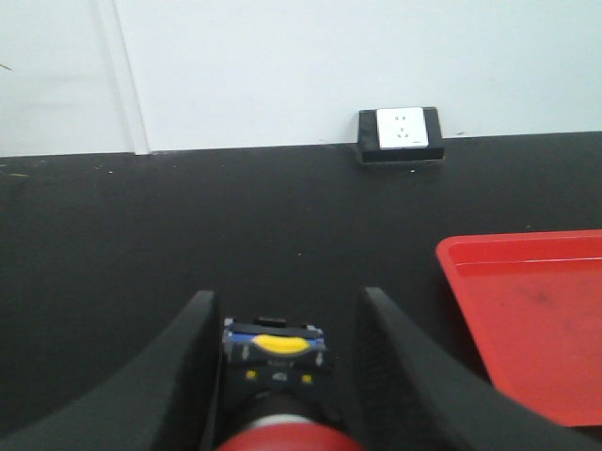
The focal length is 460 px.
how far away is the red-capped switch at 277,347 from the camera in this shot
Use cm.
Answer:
11.4
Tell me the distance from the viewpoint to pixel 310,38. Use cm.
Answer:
82.7
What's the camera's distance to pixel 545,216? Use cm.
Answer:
68.4
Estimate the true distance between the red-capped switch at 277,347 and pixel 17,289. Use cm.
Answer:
60.3
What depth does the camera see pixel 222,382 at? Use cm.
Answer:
11.6
